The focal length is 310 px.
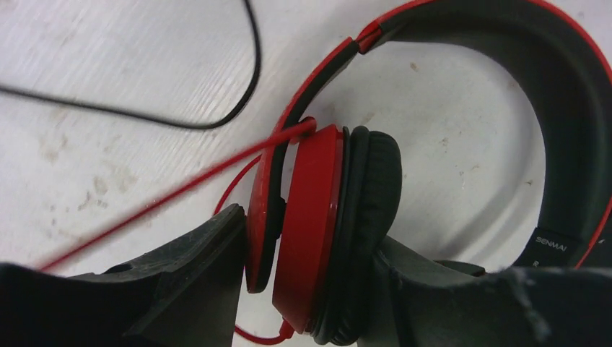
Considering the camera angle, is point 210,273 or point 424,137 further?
point 424,137

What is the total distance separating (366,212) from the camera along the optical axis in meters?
0.099

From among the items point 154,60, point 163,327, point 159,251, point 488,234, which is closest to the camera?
point 163,327

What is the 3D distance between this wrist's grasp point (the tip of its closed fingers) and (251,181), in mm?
56

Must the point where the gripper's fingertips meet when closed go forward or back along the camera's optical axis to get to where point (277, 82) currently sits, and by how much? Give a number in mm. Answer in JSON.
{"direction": "forward", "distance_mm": 34}

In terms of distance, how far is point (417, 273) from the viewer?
0.238ft

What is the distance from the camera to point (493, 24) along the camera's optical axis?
0.476 ft

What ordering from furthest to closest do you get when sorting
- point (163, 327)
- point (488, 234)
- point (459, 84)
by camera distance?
1. point (488, 234)
2. point (459, 84)
3. point (163, 327)

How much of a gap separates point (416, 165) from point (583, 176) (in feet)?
0.281

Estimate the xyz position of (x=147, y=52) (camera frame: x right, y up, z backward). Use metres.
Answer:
(-0.087, 0.070, -0.173)

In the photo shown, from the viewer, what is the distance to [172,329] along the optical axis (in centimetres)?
6.9

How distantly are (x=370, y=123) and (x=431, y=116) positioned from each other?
0.040 meters

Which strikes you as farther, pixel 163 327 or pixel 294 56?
pixel 294 56

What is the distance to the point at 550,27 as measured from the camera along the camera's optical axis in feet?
0.469

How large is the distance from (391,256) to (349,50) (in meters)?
0.088

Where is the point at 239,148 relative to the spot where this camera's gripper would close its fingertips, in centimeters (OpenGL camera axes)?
(-3.4, 3.4, -4.1)

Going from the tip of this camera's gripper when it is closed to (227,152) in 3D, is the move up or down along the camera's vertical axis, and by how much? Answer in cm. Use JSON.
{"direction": "up", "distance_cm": 3.2}

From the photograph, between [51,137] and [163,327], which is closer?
[163,327]

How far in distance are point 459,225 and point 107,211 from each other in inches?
9.12

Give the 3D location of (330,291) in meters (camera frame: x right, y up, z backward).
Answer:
(0.008, -0.036, -0.099)

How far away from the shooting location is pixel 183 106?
18.1 centimetres

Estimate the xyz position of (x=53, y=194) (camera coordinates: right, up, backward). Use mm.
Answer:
(-151, -10, -186)

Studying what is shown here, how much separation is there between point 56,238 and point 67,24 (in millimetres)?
126

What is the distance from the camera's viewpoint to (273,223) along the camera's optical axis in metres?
0.114

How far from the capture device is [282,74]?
0.183 meters

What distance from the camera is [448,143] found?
0.202 m

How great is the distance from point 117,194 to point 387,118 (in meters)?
0.172
